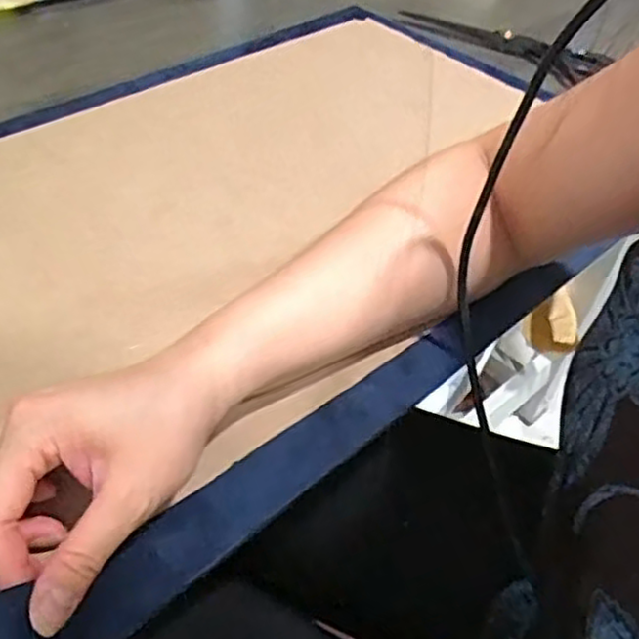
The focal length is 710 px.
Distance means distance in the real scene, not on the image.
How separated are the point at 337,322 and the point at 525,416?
3.481ft

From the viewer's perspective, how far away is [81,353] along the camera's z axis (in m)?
0.391

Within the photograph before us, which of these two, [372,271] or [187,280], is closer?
[372,271]

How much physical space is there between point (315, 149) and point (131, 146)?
0.494ft

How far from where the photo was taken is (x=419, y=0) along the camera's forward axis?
89.6 cm

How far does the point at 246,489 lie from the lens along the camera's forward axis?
34.5cm

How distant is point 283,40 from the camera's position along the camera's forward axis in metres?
0.711

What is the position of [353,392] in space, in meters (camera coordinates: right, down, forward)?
(0.018, 0.040, 0.393)

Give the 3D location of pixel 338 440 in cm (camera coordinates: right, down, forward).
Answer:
(1.0, 6.3, 37.2)

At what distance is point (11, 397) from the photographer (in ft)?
1.201

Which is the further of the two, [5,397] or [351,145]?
[351,145]

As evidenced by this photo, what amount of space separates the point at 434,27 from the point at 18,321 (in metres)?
0.573

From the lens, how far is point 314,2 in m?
0.866

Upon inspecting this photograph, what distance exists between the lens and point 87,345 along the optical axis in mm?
394

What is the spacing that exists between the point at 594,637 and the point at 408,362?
0.198 meters

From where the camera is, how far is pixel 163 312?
420 millimetres

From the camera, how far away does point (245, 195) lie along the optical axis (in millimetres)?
522

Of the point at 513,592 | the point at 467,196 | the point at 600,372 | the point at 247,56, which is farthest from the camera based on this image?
the point at 247,56

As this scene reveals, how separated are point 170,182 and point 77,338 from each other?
17.1cm

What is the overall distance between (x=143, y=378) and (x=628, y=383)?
0.195m

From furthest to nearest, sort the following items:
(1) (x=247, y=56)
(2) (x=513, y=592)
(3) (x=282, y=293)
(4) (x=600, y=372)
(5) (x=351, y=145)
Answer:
(1) (x=247, y=56)
(5) (x=351, y=145)
(2) (x=513, y=592)
(3) (x=282, y=293)
(4) (x=600, y=372)

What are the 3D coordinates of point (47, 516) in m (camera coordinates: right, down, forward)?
(-0.121, 0.087, 0.308)

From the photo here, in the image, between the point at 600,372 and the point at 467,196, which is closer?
the point at 600,372
